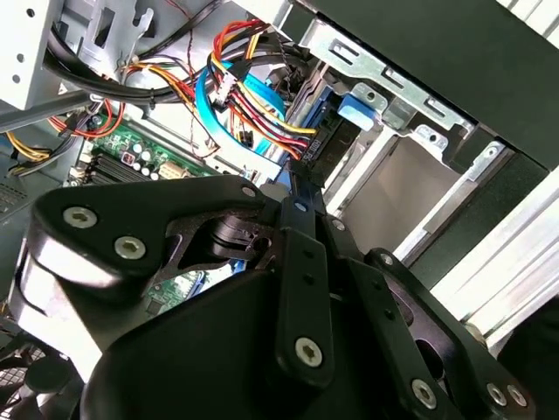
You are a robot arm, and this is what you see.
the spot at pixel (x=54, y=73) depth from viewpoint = 20 cm.
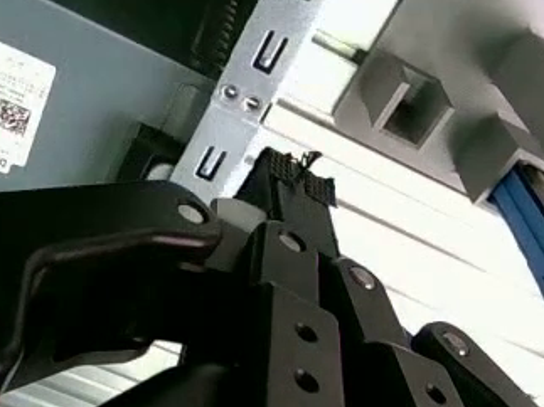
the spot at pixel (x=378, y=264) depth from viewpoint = 43 cm.
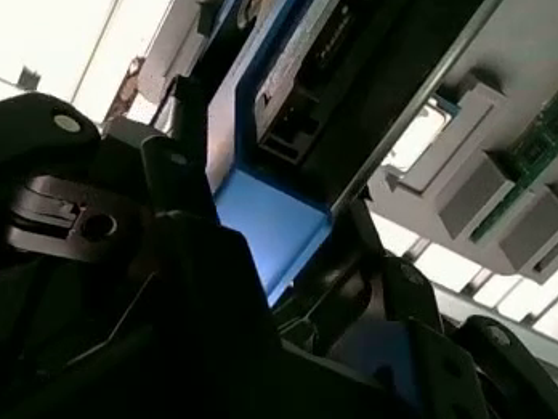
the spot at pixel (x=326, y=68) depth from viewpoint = 12 cm.
